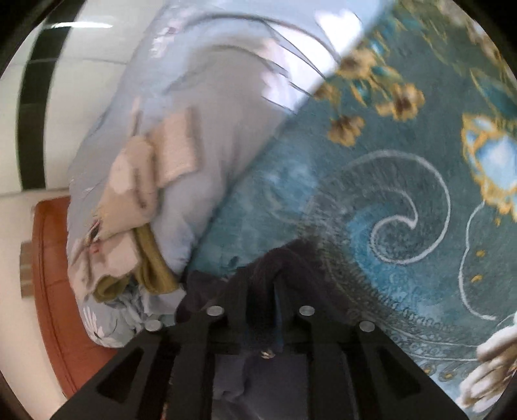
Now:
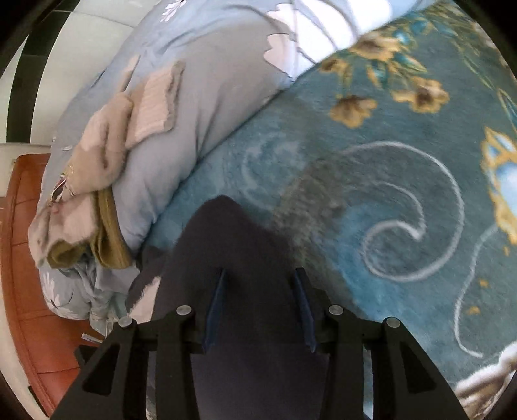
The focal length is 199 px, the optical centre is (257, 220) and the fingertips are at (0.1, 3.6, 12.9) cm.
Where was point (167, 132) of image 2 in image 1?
[196, 172]
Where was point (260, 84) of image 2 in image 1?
[267, 120]
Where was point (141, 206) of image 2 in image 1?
[181, 236]
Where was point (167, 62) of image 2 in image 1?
[177, 106]
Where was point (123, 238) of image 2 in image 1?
[167, 265]
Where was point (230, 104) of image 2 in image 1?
[246, 140]
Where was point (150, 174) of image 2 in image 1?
[186, 208]
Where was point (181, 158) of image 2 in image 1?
[212, 191]
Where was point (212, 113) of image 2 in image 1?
[232, 150]
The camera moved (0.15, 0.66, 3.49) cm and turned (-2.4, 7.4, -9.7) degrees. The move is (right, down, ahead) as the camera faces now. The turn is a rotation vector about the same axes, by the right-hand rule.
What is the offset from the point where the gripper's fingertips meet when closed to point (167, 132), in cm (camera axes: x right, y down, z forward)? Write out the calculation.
In image 1: (196, 172)
Lens distortion: too large to triangulate
Depth by eye ≈ 15.2 cm
Right of the camera ≈ -8.1 cm
Down from the camera ≈ -7.9 cm
From the fingertips = (right, down, depth) - fingertips = (-8.1, -7.9, 15.2) - (0.1, 3.6, 12.9) = (-8.2, -11.5, 2.3) cm
Between the fingers? no
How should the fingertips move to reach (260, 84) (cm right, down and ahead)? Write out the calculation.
In image 1: (267, 120)
Lens distortion: too large to triangulate
Depth by eye ≈ 12.1 cm
Right of the camera ≈ 0.2 cm
Down from the camera ≈ -10.0 cm
From the fingertips = (right, down, depth) - fingertips = (0.2, -10.0, 12.1) - (0.1, 3.6, 12.9) = (0.1, -13.6, -0.8) cm
Between the fingers? no
